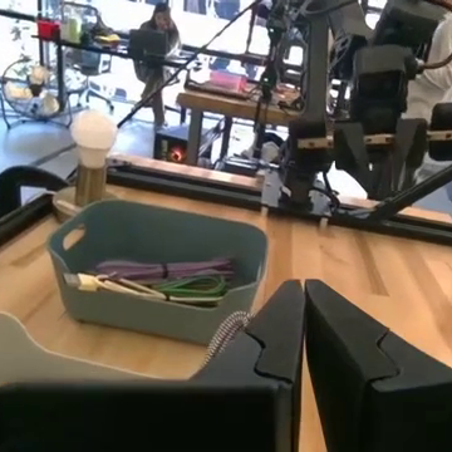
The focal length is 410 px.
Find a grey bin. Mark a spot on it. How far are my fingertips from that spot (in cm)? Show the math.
Where the fingertips would meet: at (305, 301), depth ≈ 11.0 cm
Grey bin: at (132, 231), depth ≈ 48.9 cm
Ahead = object depth - fingertip depth = 48.9 - 11.0 = 37.9 cm
Right of the fingertips ≈ -17.3 cm
Down from the fingertips ≈ -1.7 cm
Straight-line distance = √(ahead² + right² + down²) = √(37.9² + (-17.3)² + (-1.7)²) = 41.7 cm
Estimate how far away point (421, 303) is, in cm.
54.7
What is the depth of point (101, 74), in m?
4.003
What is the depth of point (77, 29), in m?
3.627
